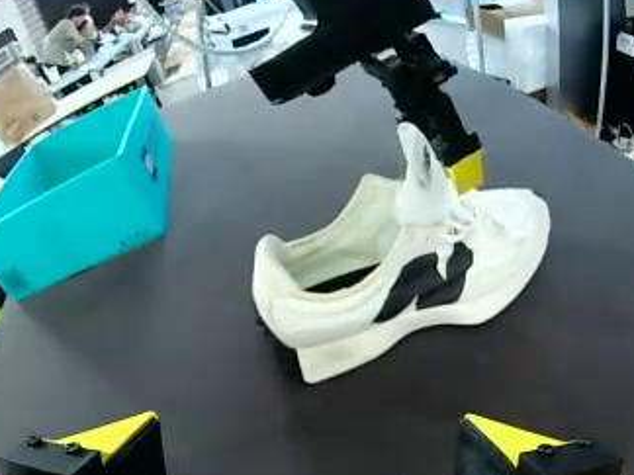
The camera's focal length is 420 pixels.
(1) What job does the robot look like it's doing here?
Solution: It appears to be handling a shoe by its tongue, perhaps to open it up or adjust it.
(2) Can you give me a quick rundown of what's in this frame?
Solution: A white shoe with black markings sits on a dark table, with a black and yellow gripper at its tongue. A teal bin is on the left, and yellow-tipped black gripper fingers show at the bottom corners. Behind the table is a busy workspace with people seated at desks.
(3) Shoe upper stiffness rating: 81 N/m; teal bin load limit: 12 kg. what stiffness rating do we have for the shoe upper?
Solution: 81 N/m
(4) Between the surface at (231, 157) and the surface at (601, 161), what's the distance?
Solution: 587 mm
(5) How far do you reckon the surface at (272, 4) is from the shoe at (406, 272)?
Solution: 2489 mm
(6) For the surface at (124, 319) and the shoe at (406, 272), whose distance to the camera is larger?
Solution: The surface at (124, 319)
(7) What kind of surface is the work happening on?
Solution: It's a smooth, dark grey or black tabletop.
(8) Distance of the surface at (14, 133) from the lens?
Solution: 1748 mm
